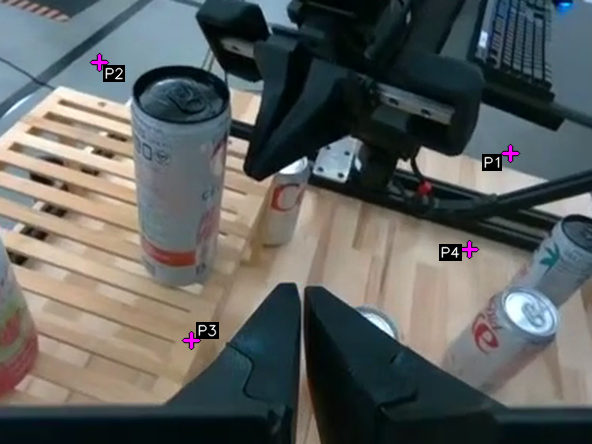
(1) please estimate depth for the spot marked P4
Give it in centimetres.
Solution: 68.8
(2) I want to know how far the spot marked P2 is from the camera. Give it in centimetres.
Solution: 233.0
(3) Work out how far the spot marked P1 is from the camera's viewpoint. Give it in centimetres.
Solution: 239.0
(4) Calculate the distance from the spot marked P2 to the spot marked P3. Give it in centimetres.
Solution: 236.1
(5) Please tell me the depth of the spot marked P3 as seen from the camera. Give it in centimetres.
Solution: 33.3
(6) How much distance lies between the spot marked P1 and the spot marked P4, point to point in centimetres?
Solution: 190.6
